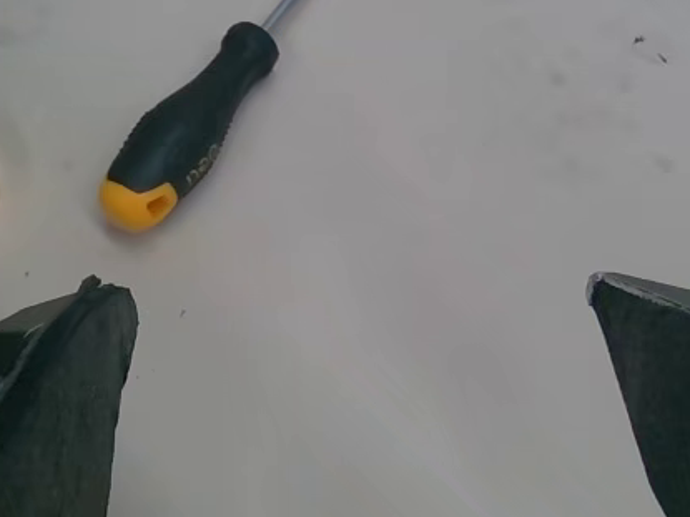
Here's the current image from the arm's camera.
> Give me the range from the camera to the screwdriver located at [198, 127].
190 mm
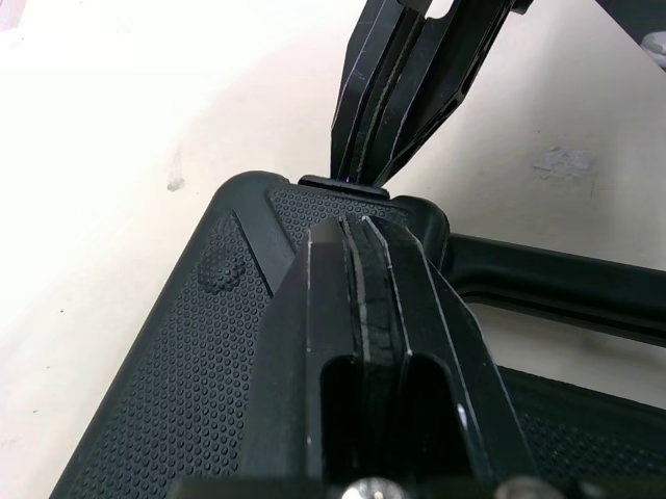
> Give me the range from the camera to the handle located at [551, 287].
103 mm
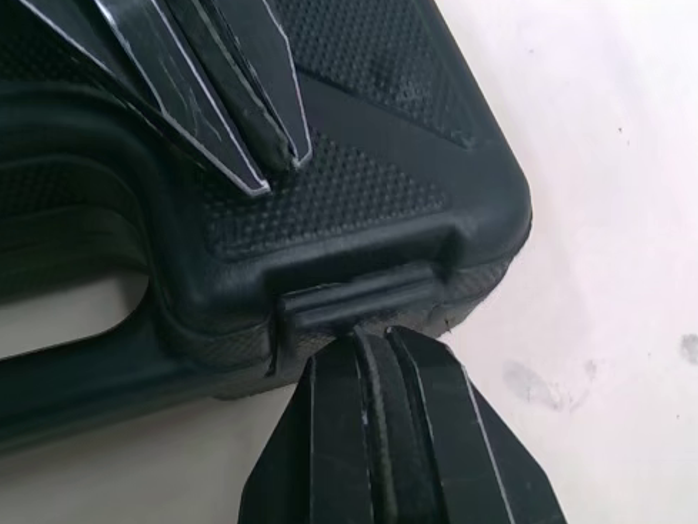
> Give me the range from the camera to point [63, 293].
126 mm
